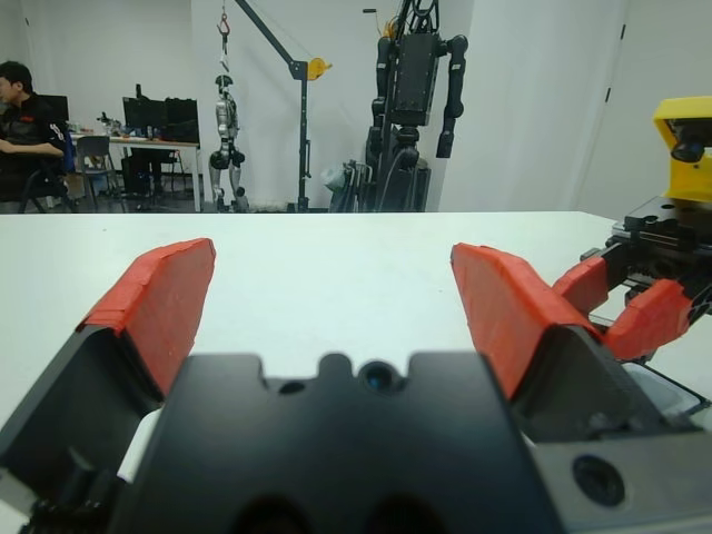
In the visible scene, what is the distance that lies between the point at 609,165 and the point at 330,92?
242.3cm

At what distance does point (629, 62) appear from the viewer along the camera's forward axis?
2.411 meters

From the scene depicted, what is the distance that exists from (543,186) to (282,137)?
95.25 inches

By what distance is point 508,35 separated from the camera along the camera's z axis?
7.980 ft

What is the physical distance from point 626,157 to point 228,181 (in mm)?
3248

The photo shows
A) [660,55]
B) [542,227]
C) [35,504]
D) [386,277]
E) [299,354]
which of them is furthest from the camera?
[660,55]

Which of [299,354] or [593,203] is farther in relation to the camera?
[593,203]

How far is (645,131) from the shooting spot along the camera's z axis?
93.44 inches

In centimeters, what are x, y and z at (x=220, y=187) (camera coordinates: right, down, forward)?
(-103.9, -84.2, 300.8)

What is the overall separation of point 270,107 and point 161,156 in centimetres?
131.5

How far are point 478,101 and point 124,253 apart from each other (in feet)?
9.614

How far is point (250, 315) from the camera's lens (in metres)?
0.301

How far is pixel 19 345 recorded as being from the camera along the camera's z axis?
240mm

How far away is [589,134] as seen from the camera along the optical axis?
9.153ft

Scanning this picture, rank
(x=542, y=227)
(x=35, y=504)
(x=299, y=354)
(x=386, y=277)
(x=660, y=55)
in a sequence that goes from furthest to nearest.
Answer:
(x=660, y=55) > (x=542, y=227) > (x=386, y=277) > (x=299, y=354) > (x=35, y=504)

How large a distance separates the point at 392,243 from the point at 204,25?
3235mm

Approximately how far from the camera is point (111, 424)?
0.072 metres

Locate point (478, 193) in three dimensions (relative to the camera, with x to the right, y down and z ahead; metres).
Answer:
(1.249, -0.772, 2.932)

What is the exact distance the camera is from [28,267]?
14.65 inches

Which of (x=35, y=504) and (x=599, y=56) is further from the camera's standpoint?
(x=599, y=56)

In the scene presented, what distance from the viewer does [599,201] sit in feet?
9.126

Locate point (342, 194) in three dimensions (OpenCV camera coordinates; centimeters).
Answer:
(5.7, -86.9, 334.2)

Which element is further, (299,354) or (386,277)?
(386,277)
